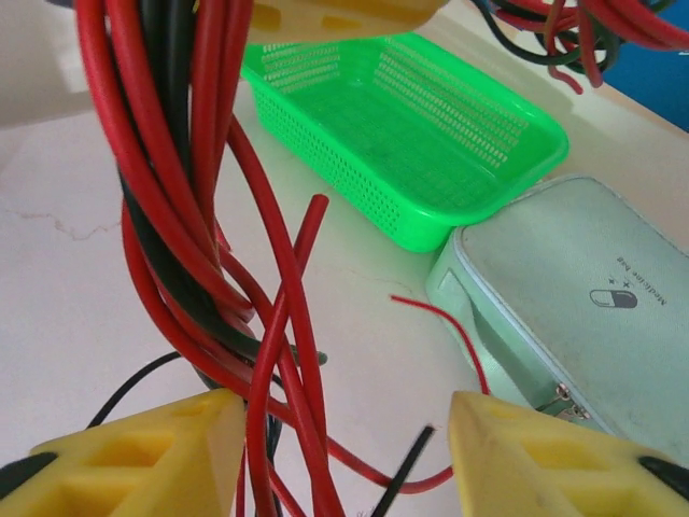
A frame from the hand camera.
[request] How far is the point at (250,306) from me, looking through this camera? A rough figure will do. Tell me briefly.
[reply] About 86 millimeters from the camera.
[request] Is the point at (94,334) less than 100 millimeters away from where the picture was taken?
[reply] No.
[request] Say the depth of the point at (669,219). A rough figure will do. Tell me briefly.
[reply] Close to 512 millimeters.
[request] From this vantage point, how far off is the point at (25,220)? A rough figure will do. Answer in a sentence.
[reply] The camera is 419 millimeters from the point at (25,220).
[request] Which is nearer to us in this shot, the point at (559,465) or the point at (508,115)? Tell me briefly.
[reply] the point at (559,465)
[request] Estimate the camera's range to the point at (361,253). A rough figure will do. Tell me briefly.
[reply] 455 millimeters from the camera.
